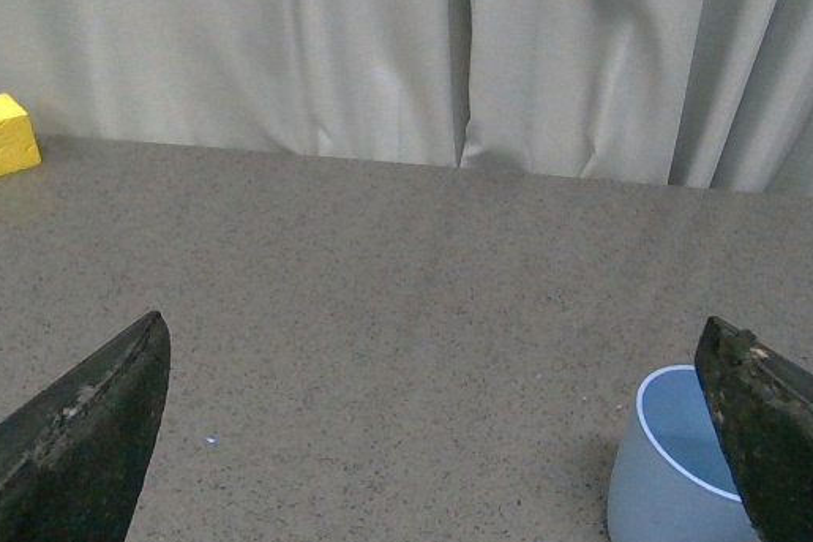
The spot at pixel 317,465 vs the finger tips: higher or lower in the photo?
lower
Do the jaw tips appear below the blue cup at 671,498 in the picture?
no
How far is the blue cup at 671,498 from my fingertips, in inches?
10 inches
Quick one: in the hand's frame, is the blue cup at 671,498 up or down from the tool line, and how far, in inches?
down 7 inches
